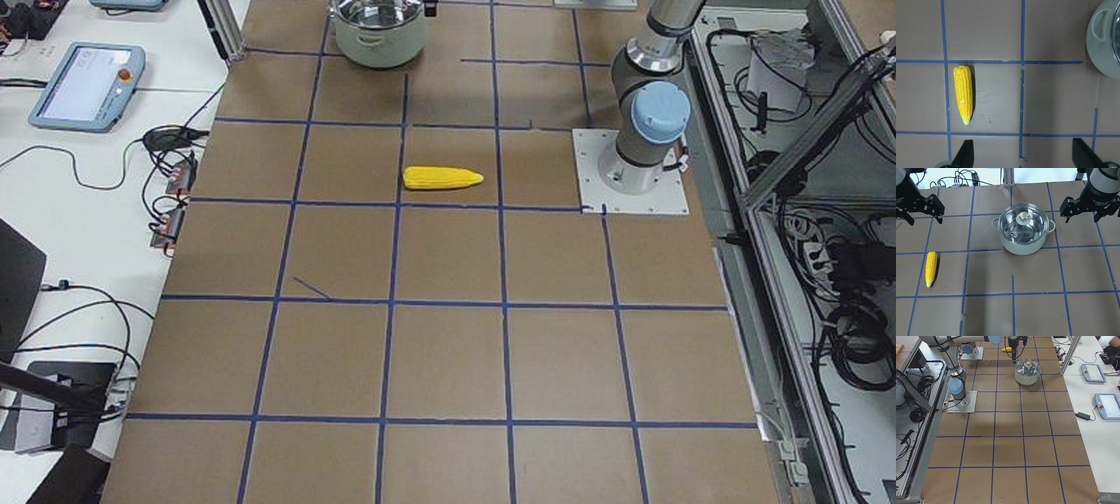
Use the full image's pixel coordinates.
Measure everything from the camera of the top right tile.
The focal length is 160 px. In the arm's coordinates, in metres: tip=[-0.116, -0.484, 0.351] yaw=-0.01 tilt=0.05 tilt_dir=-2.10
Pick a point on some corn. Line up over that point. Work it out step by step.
Corn: pixel (963, 93)
Where the gripper would land: (1015, 86)
Error right in the image ~ -0.154 m
Error up in the image ~ -0.015 m
Image right, in the arm's axes = (cos(yaw), sin(yaw)) = (cos(-0.01), sin(-0.01)) = (1.000, -0.010)
Image up, in the arm's axes = (-sin(yaw), cos(yaw)) = (0.010, 1.000)
Move = error right * image right + error up * image up = -0.154 * (1.000, -0.010) + (-0.015) * (0.010, 1.000) = (-0.154, -0.013) m
New position = tip + move = (-0.116, -0.484) + (-0.154, -0.013) = (-0.270, -0.497) m
Length of the move = sqrt((-0.154)**2 + (-0.013)**2) = 0.155 m
Lined up to begin with (within 0.02 m)? 0.155 >= 0.02, so no
